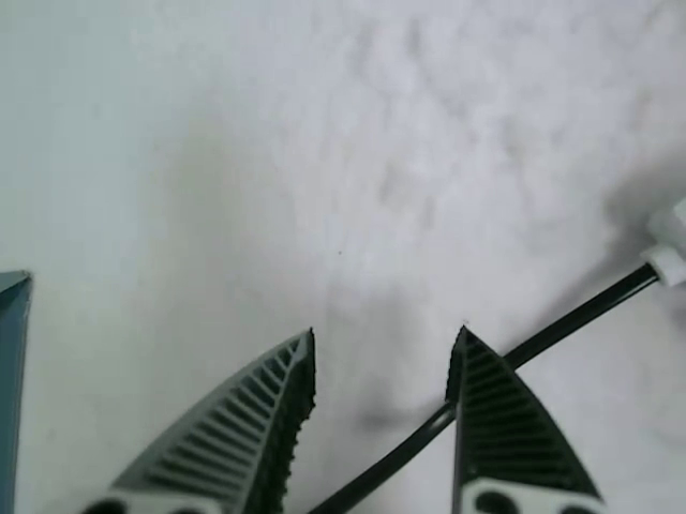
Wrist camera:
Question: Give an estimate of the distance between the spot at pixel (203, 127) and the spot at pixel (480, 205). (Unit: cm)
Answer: 12.1

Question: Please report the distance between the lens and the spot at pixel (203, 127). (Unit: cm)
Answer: 20.7

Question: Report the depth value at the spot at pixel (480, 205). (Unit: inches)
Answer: 6.3

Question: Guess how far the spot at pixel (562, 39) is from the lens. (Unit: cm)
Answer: 16.2

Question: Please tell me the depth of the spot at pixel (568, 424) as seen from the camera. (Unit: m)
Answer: 0.139

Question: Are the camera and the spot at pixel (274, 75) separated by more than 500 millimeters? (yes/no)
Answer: No.

